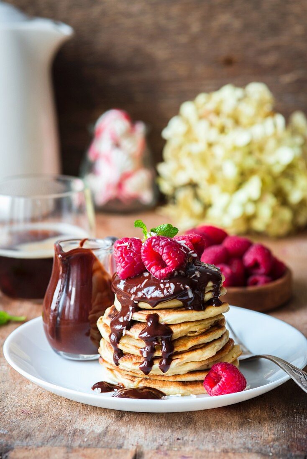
<question>Can you estimate how far the spot at pixel (38, 276) is from the mint sprig near (157, 230)? Give it in inches. No need to be exact.</question>
<answer>7 in</answer>
<question>For this photo, is the mint sprig near (157, 230) or the wooden bowl near (261, 294) closer to the camera?</question>
<answer>the mint sprig</answer>
<question>distance from camera to the raspberry near (163, 256)? Give it in inches. No need to be exact.</question>
<answer>20 in</answer>
<question>Which is nearer to us in this shot, the spot at pixel (38, 276) or the glass jar near (78, 296)?</question>
<answer>the glass jar near (78, 296)</answer>
<question>Depth to the spot at pixel (65, 351), please. Give it in inches. No need to be exact.</question>
<answer>22 in</answer>
<question>Let me know the depth of the spot at pixel (22, 296). Give it in inches. No need to be exact.</question>
<answer>28 in</answer>
